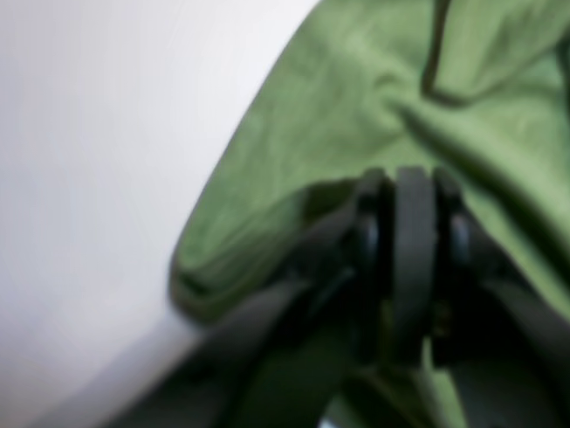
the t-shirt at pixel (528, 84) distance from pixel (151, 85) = 5.8 inches
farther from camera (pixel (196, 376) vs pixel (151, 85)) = pixel (151, 85)
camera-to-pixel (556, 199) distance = 7.0 inches
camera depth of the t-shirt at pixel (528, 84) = 7.4 inches
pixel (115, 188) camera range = 6.8 inches
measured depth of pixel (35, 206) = 6.7 inches
